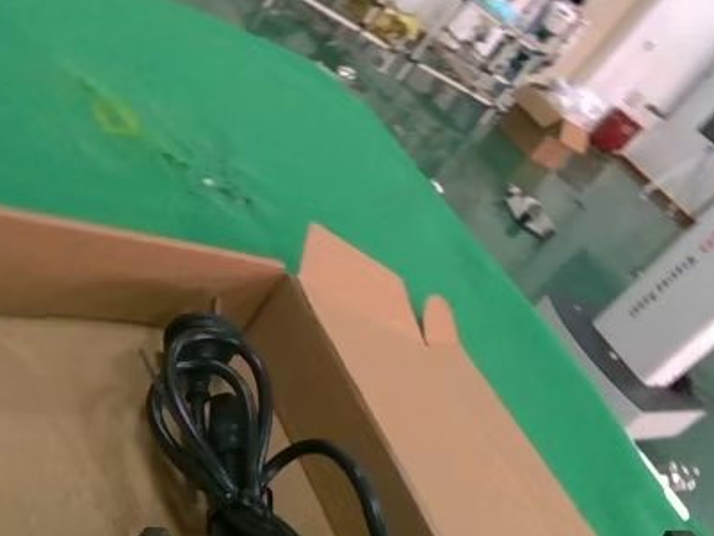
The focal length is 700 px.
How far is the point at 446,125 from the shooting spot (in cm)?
456.6

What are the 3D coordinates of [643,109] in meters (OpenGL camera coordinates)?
(2.855, 1.582, -6.876)

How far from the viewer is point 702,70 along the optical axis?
677.7cm

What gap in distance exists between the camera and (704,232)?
2200mm

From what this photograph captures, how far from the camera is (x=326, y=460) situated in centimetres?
35.3

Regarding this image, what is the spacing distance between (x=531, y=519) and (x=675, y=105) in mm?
7246

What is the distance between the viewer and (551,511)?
45.9 cm

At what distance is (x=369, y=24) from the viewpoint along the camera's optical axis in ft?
15.10

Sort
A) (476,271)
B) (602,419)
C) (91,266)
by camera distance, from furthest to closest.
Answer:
(476,271) → (602,419) → (91,266)

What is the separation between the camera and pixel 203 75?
25.92 inches

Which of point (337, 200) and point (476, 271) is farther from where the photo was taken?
point (476, 271)

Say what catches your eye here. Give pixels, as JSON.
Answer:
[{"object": "cord", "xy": [239, 510]}]

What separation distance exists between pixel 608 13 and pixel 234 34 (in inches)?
250.53

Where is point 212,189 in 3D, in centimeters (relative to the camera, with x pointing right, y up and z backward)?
(-10.6, 5.8, -51.4)

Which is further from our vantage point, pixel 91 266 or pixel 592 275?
pixel 592 275

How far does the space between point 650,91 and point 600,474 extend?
279.00 inches

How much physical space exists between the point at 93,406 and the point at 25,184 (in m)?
0.15

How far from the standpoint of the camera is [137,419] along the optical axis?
1.041ft
